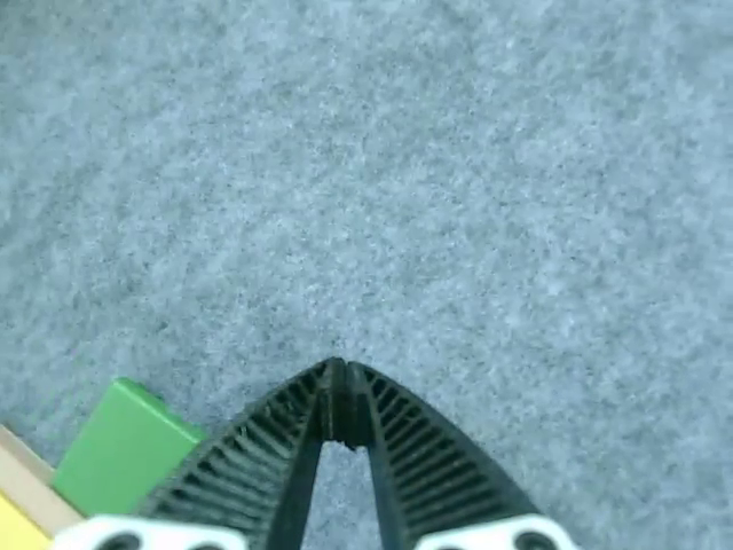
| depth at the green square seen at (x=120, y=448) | 5.8in. |
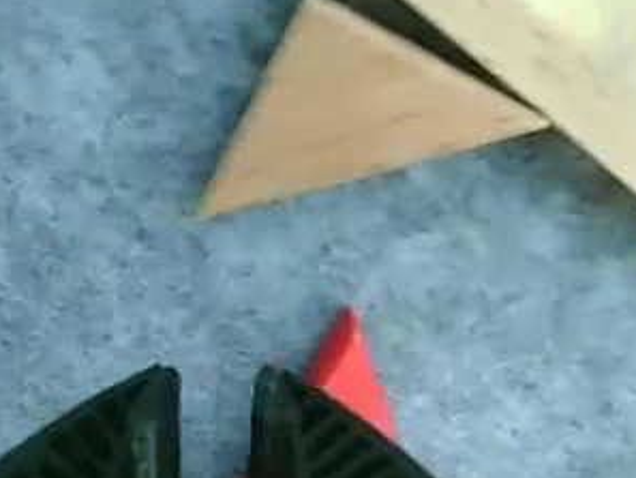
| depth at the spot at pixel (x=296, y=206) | 5.5in. |
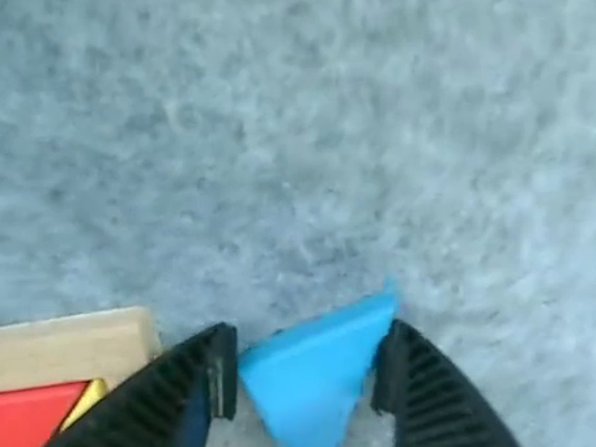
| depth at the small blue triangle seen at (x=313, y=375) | 4.5in. |
